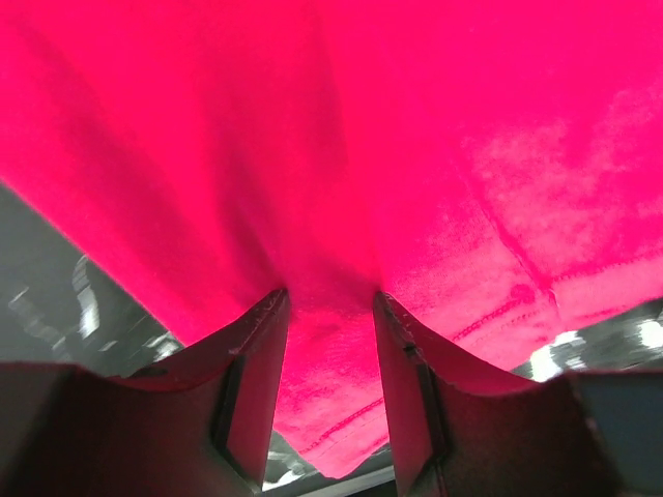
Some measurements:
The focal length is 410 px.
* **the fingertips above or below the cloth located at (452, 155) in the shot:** Below.
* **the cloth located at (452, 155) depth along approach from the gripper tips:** 0.026 metres.
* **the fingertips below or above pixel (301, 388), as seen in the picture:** Above.
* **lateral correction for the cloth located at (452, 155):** Right.
